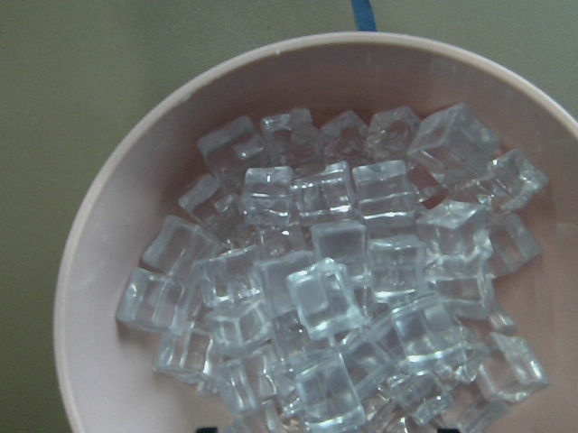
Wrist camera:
[INFO] lens-to-spot at pixel column 9, row 207 distance (centimeters): 24
[INFO] depth at the pink bowl at column 108, row 234 (centimeters): 15
[INFO] the spot at pixel column 424, row 414 distance to camera (centimeters): 18
[INFO] the pink bowl at column 108, row 234 distance from the spot at pixel column 221, row 221 (centimeters): 5
[INFO] the spot at pixel column 221, row 221 camera distance (centimeters): 19
[INFO] Euclidean distance the spot at pixel column 424, row 414 to the spot at pixel column 525, row 375 (centimeters): 5
[INFO] the spot at pixel column 216, row 167 camera depth (centimeters): 17
[INFO] depth reading for the spot at pixel column 242, row 322 (centimeters): 18
